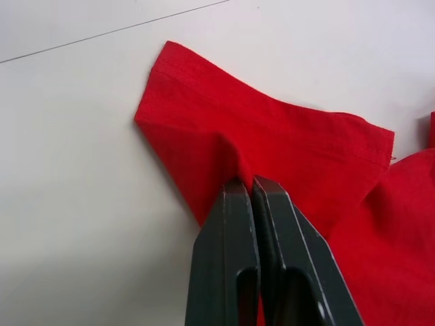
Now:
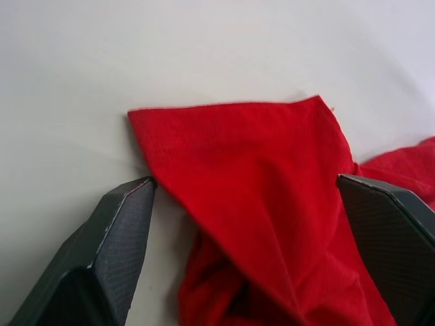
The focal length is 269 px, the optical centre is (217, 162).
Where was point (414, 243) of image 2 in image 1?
on the gripper
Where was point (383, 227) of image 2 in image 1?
on the gripper
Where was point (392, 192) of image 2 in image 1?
on the gripper
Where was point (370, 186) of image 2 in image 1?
on the gripper
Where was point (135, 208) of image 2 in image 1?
on the gripper
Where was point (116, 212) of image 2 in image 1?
on the gripper
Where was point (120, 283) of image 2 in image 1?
on the gripper
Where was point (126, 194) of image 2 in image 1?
on the gripper
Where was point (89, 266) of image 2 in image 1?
on the gripper
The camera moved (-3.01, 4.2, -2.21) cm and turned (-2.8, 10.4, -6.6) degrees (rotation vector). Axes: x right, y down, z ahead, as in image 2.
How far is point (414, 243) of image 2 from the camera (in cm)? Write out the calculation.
Same point in image 1: it moves with the camera, so can't triangulate
Depth ≈ 6.1 cm
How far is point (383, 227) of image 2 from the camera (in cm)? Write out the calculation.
Same point in image 1: it moves with the camera, so can't triangulate
Depth ≈ 7.3 cm
